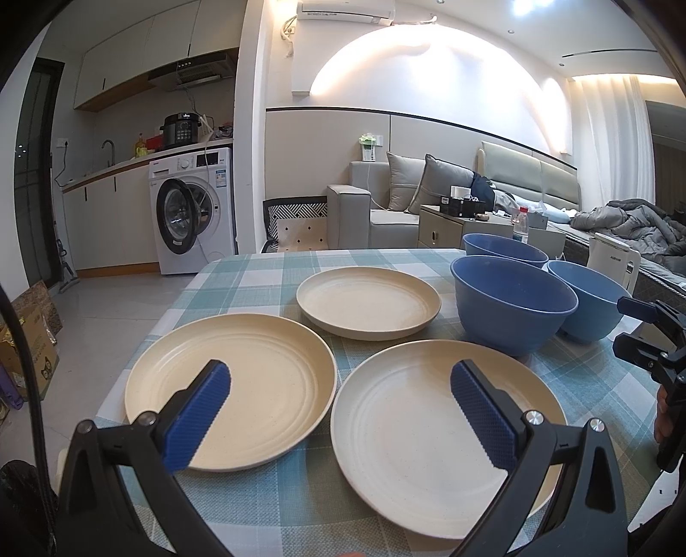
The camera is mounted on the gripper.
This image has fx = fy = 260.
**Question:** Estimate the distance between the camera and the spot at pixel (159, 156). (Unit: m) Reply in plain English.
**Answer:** Looks like 1.335 meters.

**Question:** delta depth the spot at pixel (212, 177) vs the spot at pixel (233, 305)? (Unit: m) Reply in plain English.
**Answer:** Something like 1.048 meters.

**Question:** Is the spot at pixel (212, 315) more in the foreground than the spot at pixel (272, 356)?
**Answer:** No.

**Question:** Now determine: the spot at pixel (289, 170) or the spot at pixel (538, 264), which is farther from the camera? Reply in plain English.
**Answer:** The more distant is the spot at pixel (289, 170).

